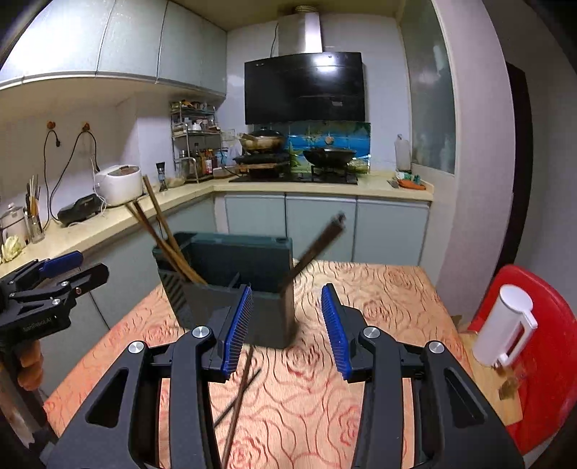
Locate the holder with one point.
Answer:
[231,289]

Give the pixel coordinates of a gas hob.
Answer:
(294, 177)

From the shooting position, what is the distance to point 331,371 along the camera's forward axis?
27.5cm

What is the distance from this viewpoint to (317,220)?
1137 mm

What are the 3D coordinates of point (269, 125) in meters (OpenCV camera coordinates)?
(-0.126, -0.837, 1.526)

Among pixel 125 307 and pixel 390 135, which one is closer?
pixel 125 307

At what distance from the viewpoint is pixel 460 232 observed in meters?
0.681

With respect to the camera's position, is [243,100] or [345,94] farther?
[243,100]

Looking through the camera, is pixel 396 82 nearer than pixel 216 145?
Yes

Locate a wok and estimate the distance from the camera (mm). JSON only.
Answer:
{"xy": [329, 156], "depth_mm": 1138}

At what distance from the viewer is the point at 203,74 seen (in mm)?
1196

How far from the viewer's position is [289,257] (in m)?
0.296

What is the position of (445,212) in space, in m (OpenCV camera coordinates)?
(0.665, -0.102, 0.750)

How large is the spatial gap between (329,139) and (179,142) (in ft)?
3.325

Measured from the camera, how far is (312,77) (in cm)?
120.7

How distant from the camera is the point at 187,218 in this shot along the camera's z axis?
1.057 metres

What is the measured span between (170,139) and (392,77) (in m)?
1.629

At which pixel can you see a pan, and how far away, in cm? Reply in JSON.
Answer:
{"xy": [261, 140], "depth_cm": 123.5}

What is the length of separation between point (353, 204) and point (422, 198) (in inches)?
14.19

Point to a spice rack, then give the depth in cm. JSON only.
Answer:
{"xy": [195, 141], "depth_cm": 139.1}

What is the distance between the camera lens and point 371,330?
77 millimetres

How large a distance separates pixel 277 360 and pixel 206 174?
1.444 meters
